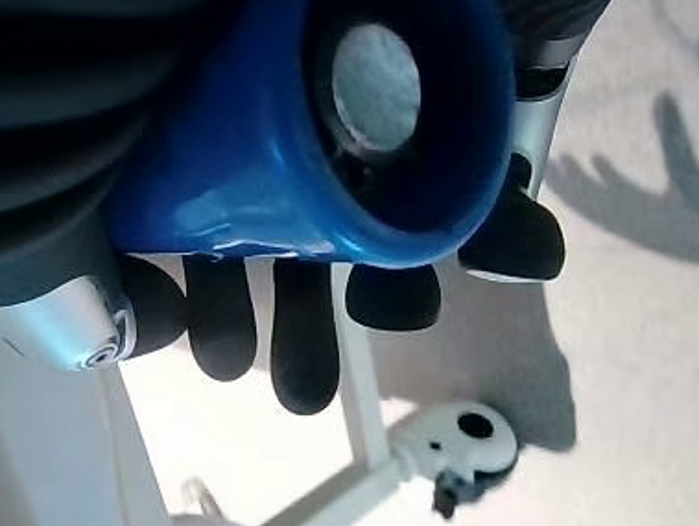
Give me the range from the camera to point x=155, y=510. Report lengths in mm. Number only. 240
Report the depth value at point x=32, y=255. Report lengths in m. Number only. 0.075
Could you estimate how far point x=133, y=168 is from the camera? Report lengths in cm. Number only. 7.8
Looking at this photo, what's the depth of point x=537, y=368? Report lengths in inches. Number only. 21.8
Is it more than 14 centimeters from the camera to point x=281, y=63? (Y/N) N
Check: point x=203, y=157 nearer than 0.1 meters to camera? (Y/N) Y
